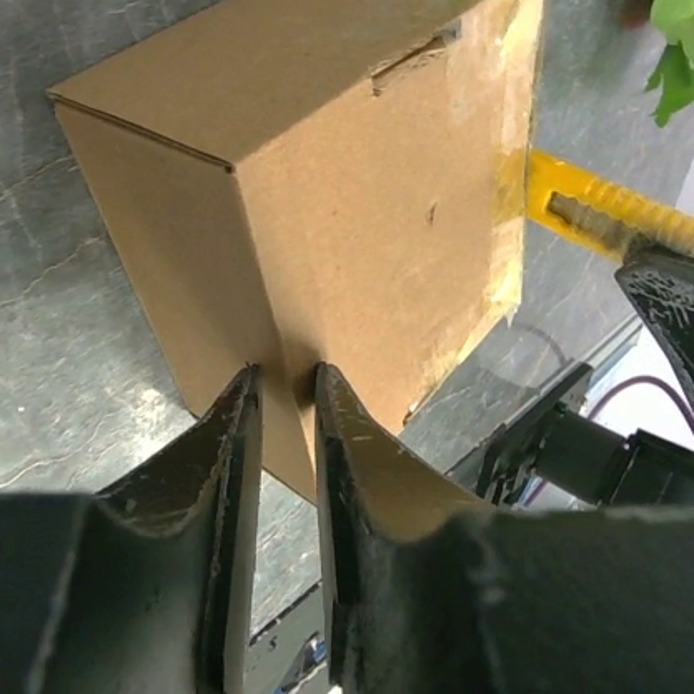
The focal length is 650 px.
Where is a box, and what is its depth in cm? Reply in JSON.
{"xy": [302, 160], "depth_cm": 11.5}
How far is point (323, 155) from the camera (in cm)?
11.8
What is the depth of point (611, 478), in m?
0.499
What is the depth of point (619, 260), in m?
0.185
